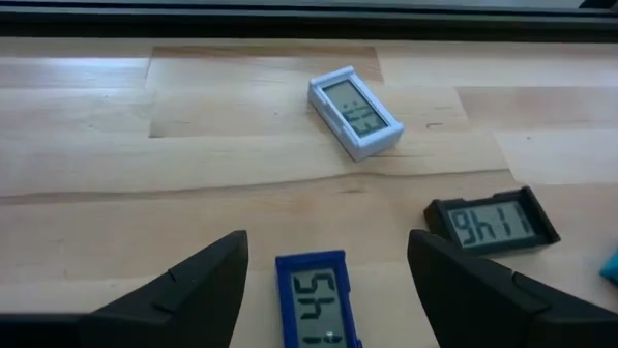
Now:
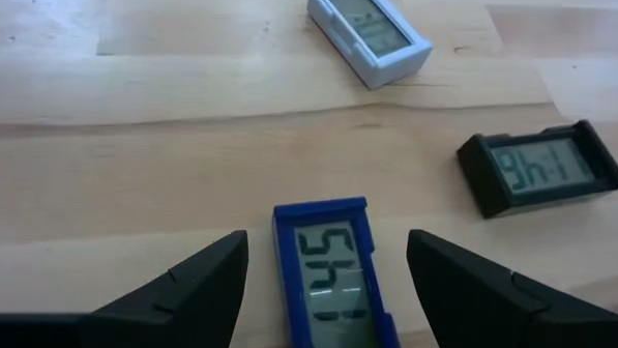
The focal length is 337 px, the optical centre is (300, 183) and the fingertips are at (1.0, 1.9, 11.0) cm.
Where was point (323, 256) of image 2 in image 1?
[311, 295]
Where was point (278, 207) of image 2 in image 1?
[279, 257]
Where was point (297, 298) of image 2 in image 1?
[291, 326]
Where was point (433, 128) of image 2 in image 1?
[406, 192]
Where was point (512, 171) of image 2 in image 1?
[465, 229]
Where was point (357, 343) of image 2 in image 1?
out of view
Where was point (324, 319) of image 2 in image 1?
[310, 342]
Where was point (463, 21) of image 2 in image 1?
[435, 101]
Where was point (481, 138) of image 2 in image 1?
[439, 202]
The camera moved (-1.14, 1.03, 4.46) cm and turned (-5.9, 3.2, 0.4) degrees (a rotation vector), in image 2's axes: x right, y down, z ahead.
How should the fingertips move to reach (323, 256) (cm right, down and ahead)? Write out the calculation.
Match in image 1: (311, 295)
Lens distortion: small
Corrected for the turn = (311, 295) rotated by (5.9, -3.2, -0.4) degrees = (293, 258)
Disparity in x = 293 - 323 = -30 px
Pixels from centre = 293 - 300 = -7 px
Depth = (focal length * move right - pixels from centre * move ahead) / disparity = (337 * (-1.14) - (-7) * 4.46) / (-30) = (-384.18 - (-31.22)) / (-30) = -352.96 / (-30) = 11.8 cm
Right of the camera = (x - centre x) * depth / focal length = (323 - 300) * 11.8 / 337 = 0.8 cm
Down from the camera = (y - centre y) * depth / focal length = (256 - 183) * 11.8 / 337 = 2.6 cm
From the fingertips = (right, down, depth) - fingertips = (0.8, 2.6, 11.8) - (1.0, 1.9, 11.0) = (-0.2, 0.7, 0.8) cm
Between the fingers? maybe
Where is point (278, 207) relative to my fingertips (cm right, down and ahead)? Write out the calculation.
Match in image 1: (279, 257)
Lens distortion: small
Corrected for the turn = (279, 257) rotated by (5.9, -3.2, -0.4) degrees = (261, 222)
Disparity in x = 261 - 278 = -17 px
Pixels from centre = 261 - 300 = -39 px
Depth = (focal length * move right - pixels from centre * move ahead) / disparity = (337 * (-1.14) - (-39) * 4.46) / (-17) = (-384.18 - (-173.94)) / (-17) = -210.24 / (-17) = 12.4 cm
Right of the camera = (x - centre x) * depth / focal length = (278 - 300) * 12.4 / 337 = -0.8 cm
Down from the camera = (y - centre y) * depth / focal length = (207 - 183) * 12.4 / 337 = 0.9 cm
From the fingertips = (right, down, depth) - fingertips = (-0.8, 0.9, 12.4) - (1.0, 1.9, 11.0) = (-1.8, -1.0, 1.4) cm
Between the fingers? no
